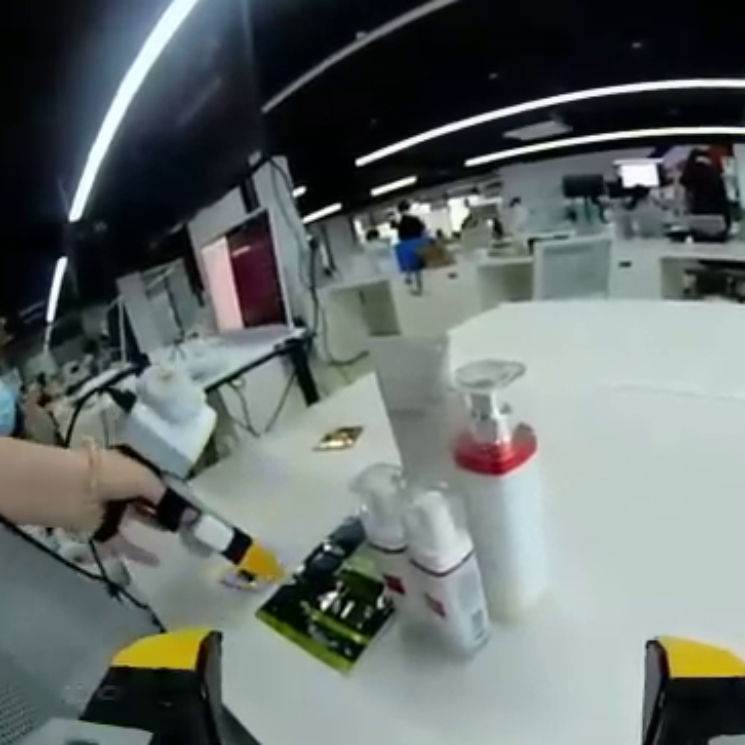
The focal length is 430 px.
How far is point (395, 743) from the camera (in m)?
0.20
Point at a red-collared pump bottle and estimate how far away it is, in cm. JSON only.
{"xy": [497, 456], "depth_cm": 21.6}
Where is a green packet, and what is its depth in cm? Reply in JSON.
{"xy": [333, 606], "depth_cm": 31.4}
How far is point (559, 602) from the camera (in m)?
0.27
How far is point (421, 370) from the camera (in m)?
0.24
